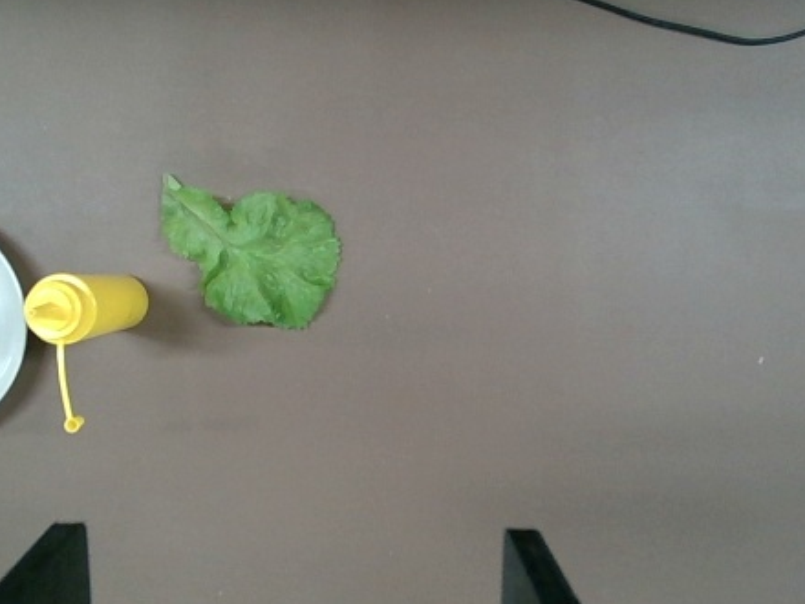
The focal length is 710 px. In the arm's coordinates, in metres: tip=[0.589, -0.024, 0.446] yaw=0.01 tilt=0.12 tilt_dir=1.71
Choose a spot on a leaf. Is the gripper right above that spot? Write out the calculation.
Leaf: at (264, 251)
Going straight down, the gripper lands at: (340, 359)
Gap right in the image ≈ -0.062 m
Gap up in the image ≈ 0.093 m
Image right, in the arm's axes = (cos(yaw), sin(yaw)) = (cos(0.01), sin(0.01)) = (1.000, 0.010)
Image up, in the arm's axes = (-sin(yaw), cos(yaw)) = (-0.010, 1.000)
Move = gap right * image right + gap up * image up = -0.062 * (1.000, 0.010) + 0.093 * (-0.010, 1.000) = (-0.063, 0.092) m
New position = tip + move = (0.589, -0.024) + (-0.063, 0.092) = (0.526, 0.068) m
Length of the move = sqrt((-0.063)^2 + 0.092^2) = 0.112 m
Lined up (within 0.02 m)? 0.112 >= 0.02, so no
